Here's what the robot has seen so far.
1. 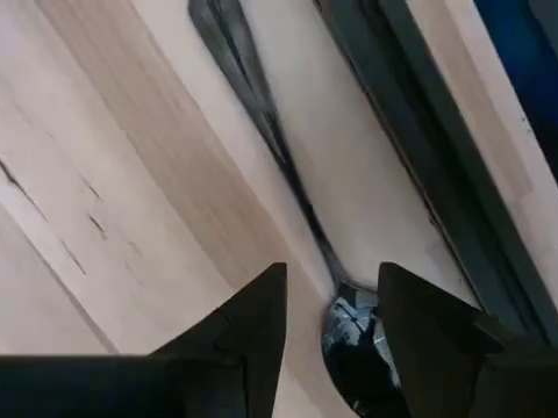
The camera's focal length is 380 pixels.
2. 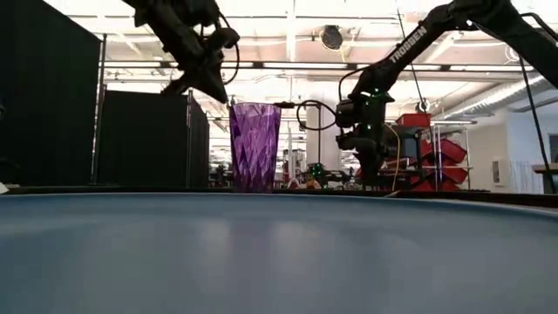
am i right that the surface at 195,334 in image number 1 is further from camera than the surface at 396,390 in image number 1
no

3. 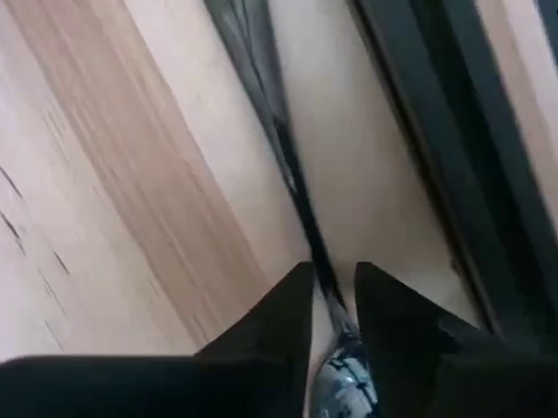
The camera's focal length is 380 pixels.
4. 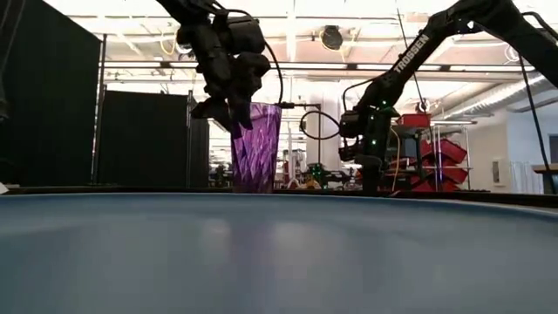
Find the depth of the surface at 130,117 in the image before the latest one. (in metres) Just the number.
0.104

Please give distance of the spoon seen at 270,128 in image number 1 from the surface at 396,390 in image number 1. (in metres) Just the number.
0.115

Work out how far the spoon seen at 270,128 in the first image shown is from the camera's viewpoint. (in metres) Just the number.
0.135

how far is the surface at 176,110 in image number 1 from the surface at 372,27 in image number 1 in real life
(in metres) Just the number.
0.072

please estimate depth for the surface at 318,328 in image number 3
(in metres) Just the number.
0.113

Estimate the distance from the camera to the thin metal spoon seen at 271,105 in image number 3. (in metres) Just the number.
0.101

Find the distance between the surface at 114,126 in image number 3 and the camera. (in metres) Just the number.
0.105

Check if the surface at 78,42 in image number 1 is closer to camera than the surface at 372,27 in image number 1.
no

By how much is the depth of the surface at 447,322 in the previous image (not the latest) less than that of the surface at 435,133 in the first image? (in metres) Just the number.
0.046

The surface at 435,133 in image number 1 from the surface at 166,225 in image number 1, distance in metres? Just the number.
0.102

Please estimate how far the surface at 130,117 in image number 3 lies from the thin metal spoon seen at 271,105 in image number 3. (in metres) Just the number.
0.038

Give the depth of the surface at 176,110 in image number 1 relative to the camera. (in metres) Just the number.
0.137

